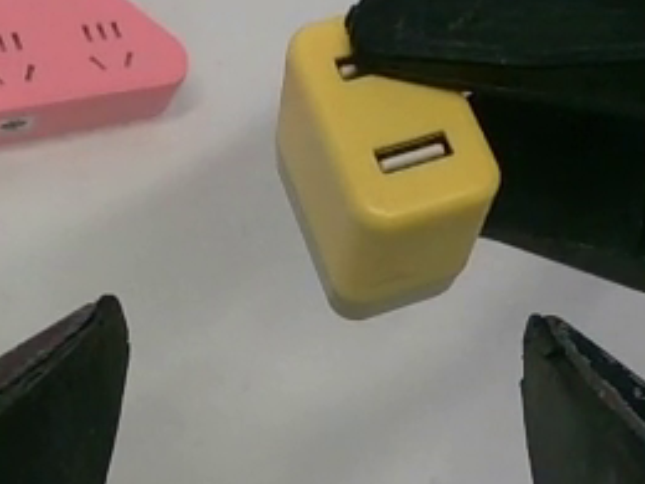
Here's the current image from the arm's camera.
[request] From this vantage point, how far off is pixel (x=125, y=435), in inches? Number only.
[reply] 13.7
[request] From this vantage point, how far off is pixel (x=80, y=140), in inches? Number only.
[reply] 16.1
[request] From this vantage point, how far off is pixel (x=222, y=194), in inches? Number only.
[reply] 16.6
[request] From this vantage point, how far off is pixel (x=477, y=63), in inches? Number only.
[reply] 5.9
